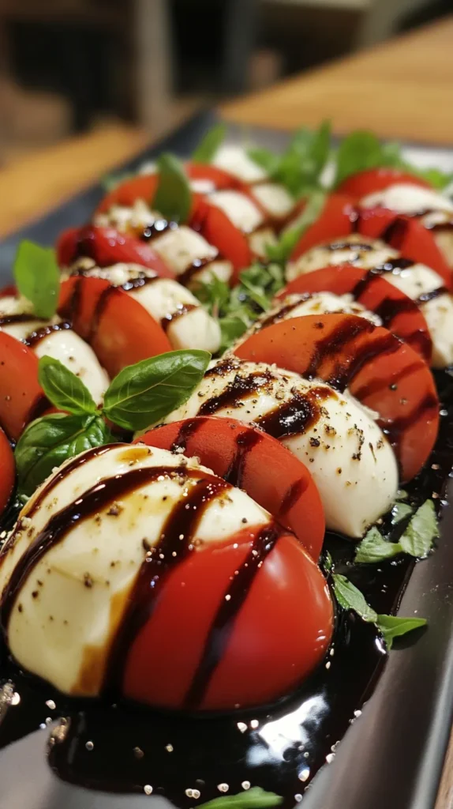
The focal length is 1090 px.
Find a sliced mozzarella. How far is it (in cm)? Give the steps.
Location: (317, 442)
Edges: (215, 366), (393, 498)
Span in the image = √((393 − 215)² + (498 − 366)²) = 222 px
True span ≈ 5.9 cm
Distance = focal length × true span ÷ span in the image = 1090 × 5.9 ÷ 222 = 29.0 cm
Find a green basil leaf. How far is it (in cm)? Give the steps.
Location: (153, 388)
Edges: (107, 415), (210, 355)
Span in the image = √((210 − 107)² + (415 − 355)²) = 119 px
True span ≈ 3.2 cm
Distance = focal length × true span ÷ span in the image = 1090 × 3.2 ÷ 119 = 29.3 cm
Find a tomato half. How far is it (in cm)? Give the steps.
Location: (232, 630)
Edges: (124, 691), (322, 576)
Span in the image = √((322 − 124)² + (691 − 576)²) = 229 px
True span ≈ 5.2 cm
Distance = focal length × true span ÷ span in the image = 1090 × 5.2 ÷ 229 = 24.8 cm
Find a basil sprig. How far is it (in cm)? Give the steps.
Location: (89, 420)
Edges: (14, 453), (210, 355)
Span in the image = √((210 − 14)² + (453 − 355)²) = 219 px
True span ≈ 5.9 cm
Distance = focal length × true span ÷ span in the image = 1090 × 5.9 ÷ 219 = 29.4 cm
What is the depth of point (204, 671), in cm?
24.7
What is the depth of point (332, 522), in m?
0.295
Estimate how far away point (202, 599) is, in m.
0.246
